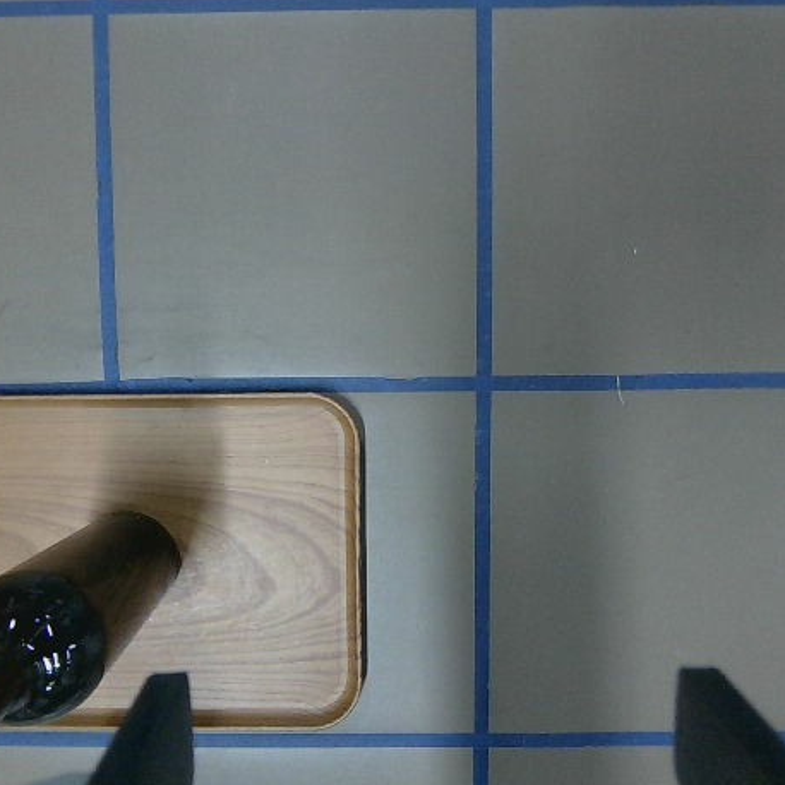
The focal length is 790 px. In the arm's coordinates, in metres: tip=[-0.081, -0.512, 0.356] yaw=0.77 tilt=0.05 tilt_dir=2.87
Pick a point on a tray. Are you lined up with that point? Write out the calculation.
Tray: at (249, 477)
Spot straight below the gripper: (398, 454)
Offset right in the image ~ -0.098 m
Offset up in the image ~ -0.014 m
Image right, in the arm's axes = (cos(yaw), sin(yaw)) = (cos(0.77), sin(0.77)) = (0.718, 0.696)
Image up, in the arm's axes = (-sin(yaw), cos(yaw)) = (-0.696, 0.718)
Move = offset right * image right + offset up * image up = -0.098 * (0.718, 0.696) + (-0.014) * (-0.696, 0.718) = (-0.061, -0.078) m
Target = tip + move = (-0.081, -0.512) + (-0.061, -0.078) = (-0.142, -0.590) m
Distance to move = sqrt((-0.061)**2 + (-0.078)**2) = 0.099 m
Lined up (within 0.02 m)? 0.099 >= 0.02, so no
